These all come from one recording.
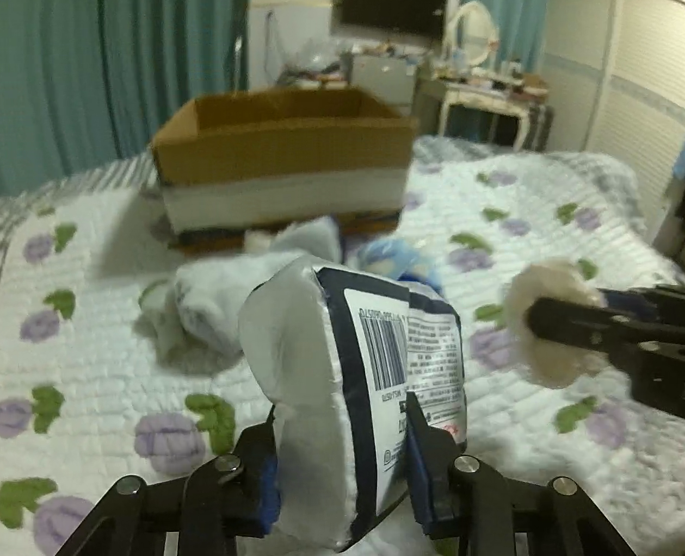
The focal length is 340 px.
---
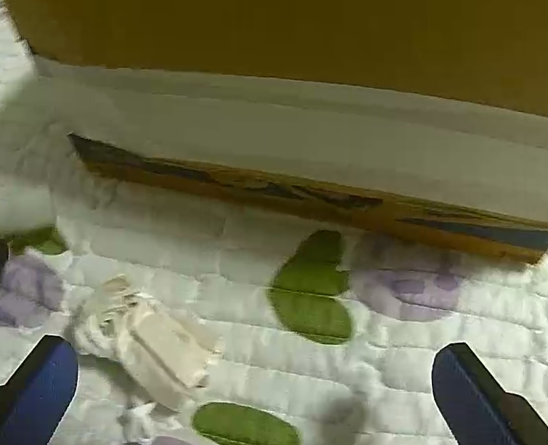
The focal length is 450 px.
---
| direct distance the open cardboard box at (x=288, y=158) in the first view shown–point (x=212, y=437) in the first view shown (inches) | 8 |
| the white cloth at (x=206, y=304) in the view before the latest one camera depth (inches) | 8 |
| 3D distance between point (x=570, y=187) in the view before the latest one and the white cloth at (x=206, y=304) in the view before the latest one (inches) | 18 |
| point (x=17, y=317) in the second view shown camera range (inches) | 6 |
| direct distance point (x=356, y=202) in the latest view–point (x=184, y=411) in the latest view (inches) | 4 |
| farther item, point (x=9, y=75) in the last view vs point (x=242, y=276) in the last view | point (x=9, y=75) in the last view |
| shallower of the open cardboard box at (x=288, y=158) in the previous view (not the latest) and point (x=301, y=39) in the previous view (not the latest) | open cardboard box at (x=288, y=158) in the previous view (not the latest) |
